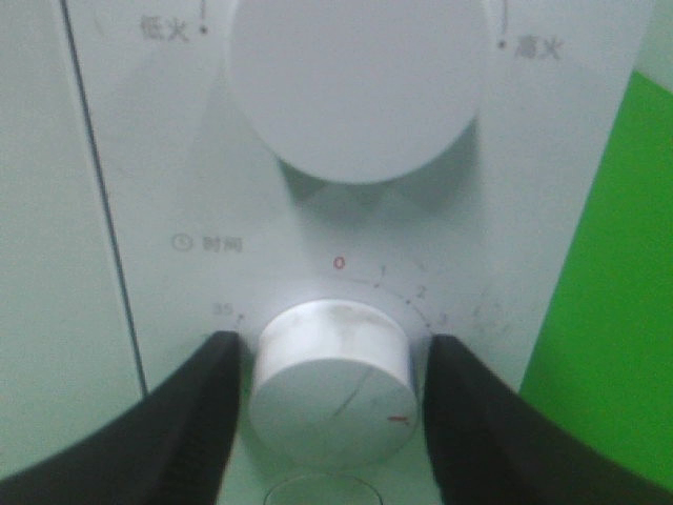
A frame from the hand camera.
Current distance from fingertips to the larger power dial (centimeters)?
~7.0 centimetres.

